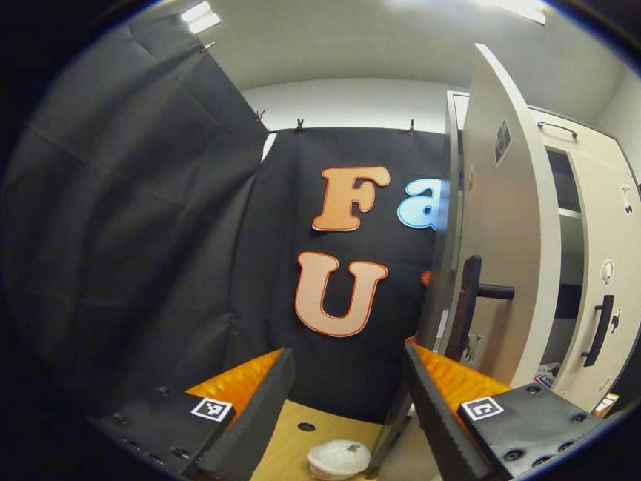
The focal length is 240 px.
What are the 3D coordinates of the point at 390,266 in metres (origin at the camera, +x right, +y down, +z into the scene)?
(0.230, 0.098, 0.756)

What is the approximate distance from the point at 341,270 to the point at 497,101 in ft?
2.303

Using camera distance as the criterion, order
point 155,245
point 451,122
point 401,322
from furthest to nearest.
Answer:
point 401,322
point 155,245
point 451,122

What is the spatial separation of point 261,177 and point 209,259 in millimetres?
441

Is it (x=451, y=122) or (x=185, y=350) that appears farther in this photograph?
(x=185, y=350)

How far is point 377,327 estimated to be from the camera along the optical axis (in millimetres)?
717

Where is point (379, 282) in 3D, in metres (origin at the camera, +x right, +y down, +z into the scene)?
(0.191, 0.156, 0.752)

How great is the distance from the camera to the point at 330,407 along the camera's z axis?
2.334ft

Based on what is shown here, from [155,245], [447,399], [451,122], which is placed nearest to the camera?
[447,399]

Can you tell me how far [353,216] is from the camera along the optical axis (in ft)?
2.738

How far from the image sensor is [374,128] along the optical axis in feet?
3.094

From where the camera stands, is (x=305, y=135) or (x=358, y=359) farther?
(x=305, y=135)

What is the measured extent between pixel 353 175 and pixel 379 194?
13.8cm

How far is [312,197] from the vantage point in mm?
901

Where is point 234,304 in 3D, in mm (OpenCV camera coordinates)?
(-326, 269, 816)

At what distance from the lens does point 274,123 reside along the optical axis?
3.811ft

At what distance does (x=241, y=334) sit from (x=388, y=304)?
55.3cm

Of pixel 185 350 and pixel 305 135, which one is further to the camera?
pixel 305 135

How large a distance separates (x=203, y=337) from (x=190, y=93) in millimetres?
939

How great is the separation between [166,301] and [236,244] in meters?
0.358

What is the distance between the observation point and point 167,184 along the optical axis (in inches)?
22.75

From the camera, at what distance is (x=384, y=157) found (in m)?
0.878

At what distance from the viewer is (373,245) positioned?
2.582 ft
